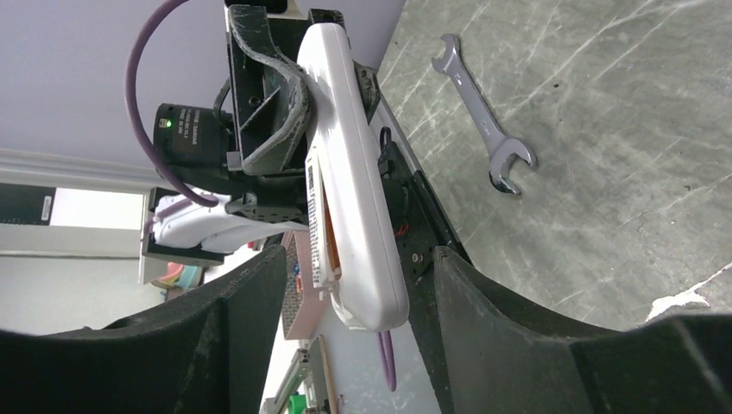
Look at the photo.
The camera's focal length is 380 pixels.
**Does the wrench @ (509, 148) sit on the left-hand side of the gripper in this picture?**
No

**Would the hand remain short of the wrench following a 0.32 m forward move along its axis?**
No

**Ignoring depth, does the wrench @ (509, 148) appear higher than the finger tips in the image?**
Yes

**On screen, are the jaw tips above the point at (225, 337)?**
Yes

